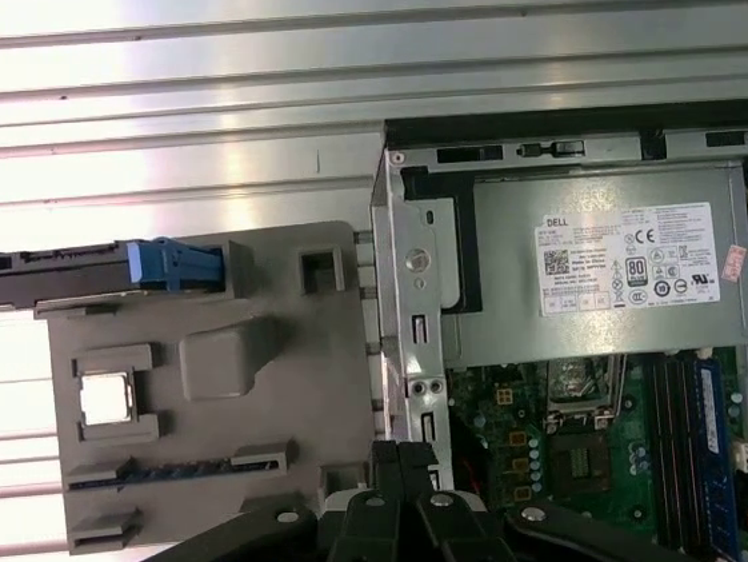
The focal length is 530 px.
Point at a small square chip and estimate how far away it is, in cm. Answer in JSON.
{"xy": [106, 398], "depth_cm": 35.1}
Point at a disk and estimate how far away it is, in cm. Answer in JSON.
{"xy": [63, 263], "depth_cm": 22.2}
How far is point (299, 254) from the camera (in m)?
0.33
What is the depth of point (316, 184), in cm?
38.1
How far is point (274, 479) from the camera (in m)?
0.36
